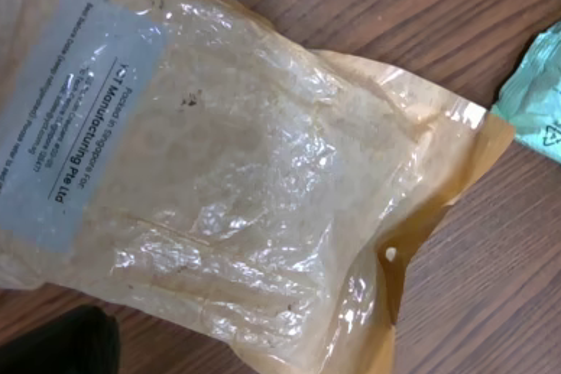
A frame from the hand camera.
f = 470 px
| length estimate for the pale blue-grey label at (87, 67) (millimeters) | 77 |
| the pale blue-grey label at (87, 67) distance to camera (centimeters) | 14.1 |
